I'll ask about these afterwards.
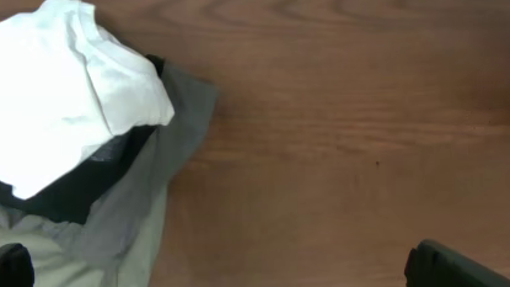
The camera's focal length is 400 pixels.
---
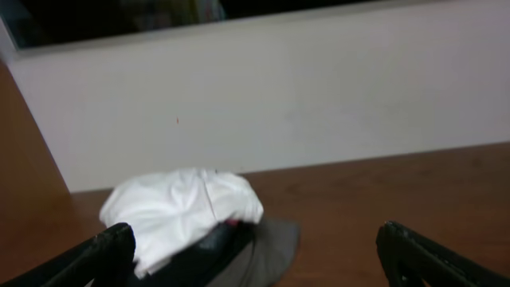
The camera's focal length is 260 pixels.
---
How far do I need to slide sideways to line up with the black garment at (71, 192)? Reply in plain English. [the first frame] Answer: Close to 5.7 in to the left.
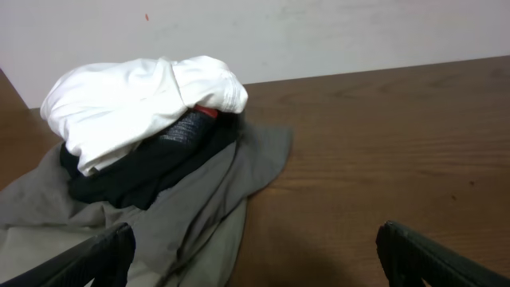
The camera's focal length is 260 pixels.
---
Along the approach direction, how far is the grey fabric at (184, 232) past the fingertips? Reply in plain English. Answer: Still 3.5 in.
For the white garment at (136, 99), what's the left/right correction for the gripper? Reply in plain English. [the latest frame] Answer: Approximately 4.7 in to the left.
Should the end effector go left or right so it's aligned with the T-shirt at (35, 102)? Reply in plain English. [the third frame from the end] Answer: Left!
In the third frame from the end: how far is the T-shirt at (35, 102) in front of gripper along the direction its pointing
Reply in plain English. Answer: Estimated 10.7 in.
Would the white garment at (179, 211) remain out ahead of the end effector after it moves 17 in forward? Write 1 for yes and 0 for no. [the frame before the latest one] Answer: 0
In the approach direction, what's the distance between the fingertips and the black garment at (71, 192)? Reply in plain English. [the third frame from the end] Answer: About 9.6 in.
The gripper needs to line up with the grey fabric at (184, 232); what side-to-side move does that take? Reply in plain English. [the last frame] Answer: Roughly 2.3 in to the left.
